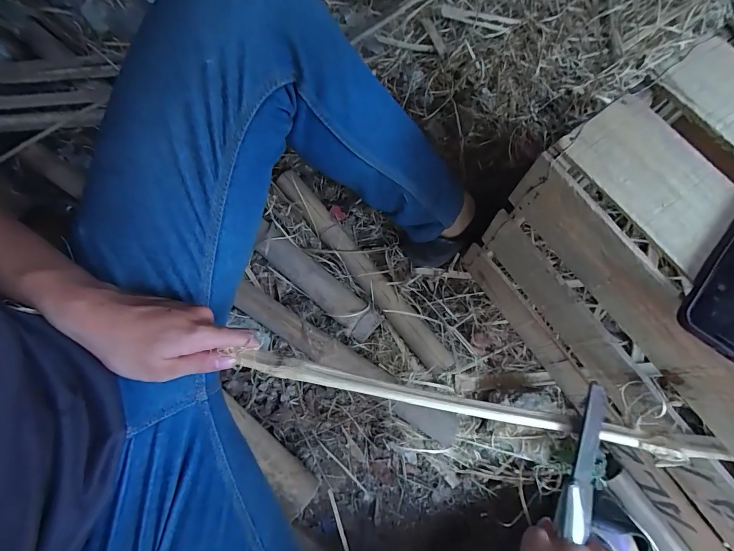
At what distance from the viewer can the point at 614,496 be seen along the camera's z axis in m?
0.532

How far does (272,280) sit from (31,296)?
0.374 metres

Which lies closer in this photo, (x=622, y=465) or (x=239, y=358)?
(x=239, y=358)

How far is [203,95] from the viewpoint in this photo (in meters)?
0.312

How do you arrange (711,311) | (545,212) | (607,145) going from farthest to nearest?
(545,212) → (607,145) → (711,311)

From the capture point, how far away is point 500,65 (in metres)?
0.781

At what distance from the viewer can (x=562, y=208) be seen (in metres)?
0.365

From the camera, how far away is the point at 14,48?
27.85 inches

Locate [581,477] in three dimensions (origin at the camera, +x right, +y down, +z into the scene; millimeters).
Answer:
(200, 189, 342)

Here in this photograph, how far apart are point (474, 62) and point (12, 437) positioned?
90.3 cm

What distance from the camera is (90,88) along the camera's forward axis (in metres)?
0.700

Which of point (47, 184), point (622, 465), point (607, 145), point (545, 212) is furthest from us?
point (47, 184)

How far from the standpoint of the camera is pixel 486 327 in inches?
24.67

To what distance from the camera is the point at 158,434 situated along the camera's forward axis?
0.366 meters

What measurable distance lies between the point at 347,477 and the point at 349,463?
0.065 ft

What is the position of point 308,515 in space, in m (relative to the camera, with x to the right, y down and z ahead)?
(-0.087, 0.360, 0.549)

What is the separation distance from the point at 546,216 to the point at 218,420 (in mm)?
424

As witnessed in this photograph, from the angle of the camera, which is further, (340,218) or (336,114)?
(340,218)

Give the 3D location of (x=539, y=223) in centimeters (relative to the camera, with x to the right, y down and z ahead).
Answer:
(19.4, -5.8, 41.2)

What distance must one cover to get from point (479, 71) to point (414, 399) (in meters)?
0.724

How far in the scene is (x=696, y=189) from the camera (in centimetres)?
32.0

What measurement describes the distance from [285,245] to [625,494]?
2.110 feet

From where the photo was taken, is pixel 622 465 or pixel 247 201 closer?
pixel 247 201
